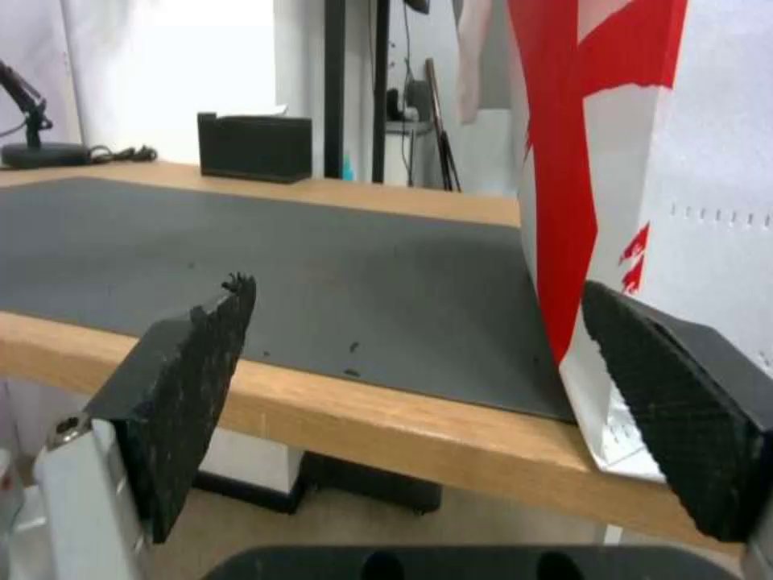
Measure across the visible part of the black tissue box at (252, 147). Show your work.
Physical size ≈ 22.6 cm
Endpoints: (199, 145), (310, 151)
Apparent size = √((310 − 199)² + (151 − 145)²) = 111 px
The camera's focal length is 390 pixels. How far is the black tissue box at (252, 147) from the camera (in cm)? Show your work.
Depth = focal length × physical size ÷ apparent size = 390 × 22.6 ÷ 111 = 79.4 cm
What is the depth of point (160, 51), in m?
0.908
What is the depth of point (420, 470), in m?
0.236
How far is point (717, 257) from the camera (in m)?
0.171
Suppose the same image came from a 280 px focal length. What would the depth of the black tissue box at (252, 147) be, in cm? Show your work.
Depth = focal length × physical size ÷ apparent size = 280 × 22.6 ÷ 111 = 57.0 cm
